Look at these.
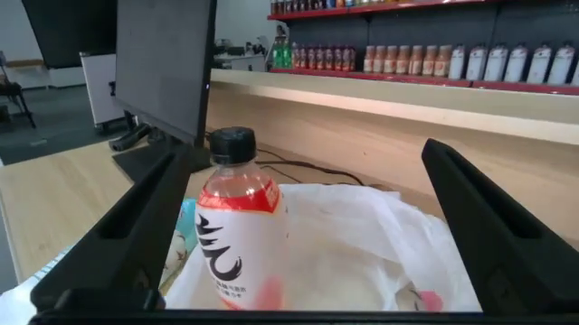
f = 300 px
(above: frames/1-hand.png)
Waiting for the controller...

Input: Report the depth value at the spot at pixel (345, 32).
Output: approx. 2.107 metres
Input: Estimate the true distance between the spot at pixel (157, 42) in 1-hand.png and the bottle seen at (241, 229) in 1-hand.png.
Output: approx. 0.541 metres
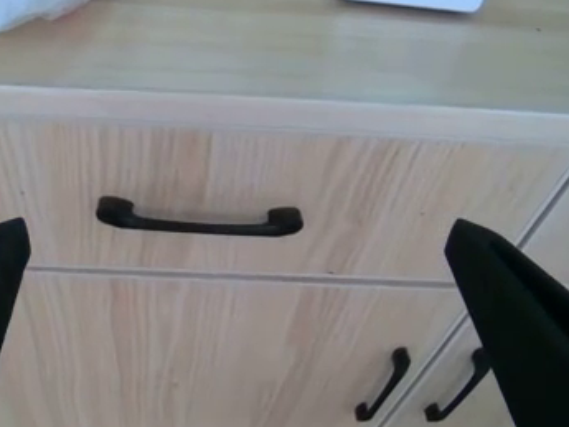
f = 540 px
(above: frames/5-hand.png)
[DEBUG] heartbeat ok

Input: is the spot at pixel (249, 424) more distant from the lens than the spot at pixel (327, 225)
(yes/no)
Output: yes
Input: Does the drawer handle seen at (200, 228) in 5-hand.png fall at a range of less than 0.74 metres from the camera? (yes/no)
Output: yes
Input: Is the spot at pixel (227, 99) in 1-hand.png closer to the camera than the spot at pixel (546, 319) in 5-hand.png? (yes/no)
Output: no
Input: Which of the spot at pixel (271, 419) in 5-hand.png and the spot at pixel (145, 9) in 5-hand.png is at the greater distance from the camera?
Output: the spot at pixel (271, 419) in 5-hand.png
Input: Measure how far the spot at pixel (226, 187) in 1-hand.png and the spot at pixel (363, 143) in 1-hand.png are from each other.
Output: approx. 0.438 metres
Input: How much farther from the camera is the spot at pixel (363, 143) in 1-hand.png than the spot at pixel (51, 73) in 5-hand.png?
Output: 0.274 metres
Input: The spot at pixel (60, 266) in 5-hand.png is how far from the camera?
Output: approx. 0.346 metres
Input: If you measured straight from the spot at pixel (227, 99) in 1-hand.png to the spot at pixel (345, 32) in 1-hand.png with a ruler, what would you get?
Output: approx. 1.645 metres
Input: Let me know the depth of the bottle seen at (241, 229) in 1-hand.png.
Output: approx. 0.137 metres
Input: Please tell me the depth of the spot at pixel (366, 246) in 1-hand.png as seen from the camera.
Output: approx. 0.309 metres
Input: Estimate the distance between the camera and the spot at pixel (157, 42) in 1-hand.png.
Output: approx. 0.556 metres
